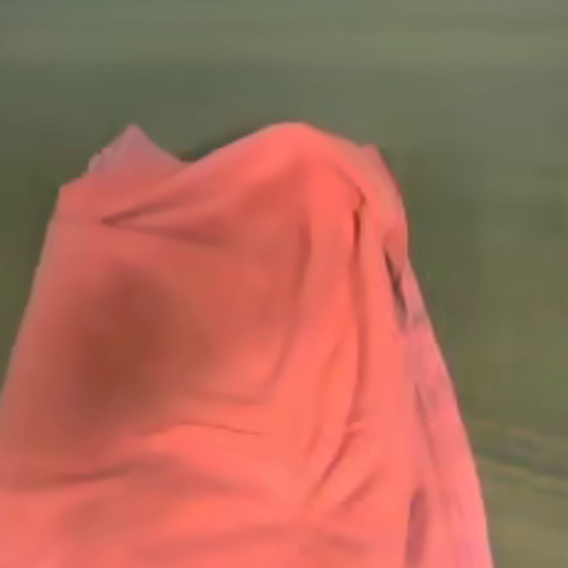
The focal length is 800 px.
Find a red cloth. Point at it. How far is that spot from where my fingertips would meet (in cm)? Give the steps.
Where the fingertips would meet: at (208, 529), depth ≈ 9.5 cm
Red cloth: at (230, 524), depth ≈ 37.3 cm
Forward = object depth − fingertip depth = 37.3 − 9.5 = 27.8 cm
Right of the fingertips ≈ 1.0 cm
Down from the fingertips ≈ 10.0 cm
Total distance = √(forward² + right² + down²) = √(27.8² + 1.0² + 10.0²) = 29.6 cm
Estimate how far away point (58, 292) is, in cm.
43.3
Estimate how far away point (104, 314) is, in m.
0.423
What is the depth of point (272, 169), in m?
0.442
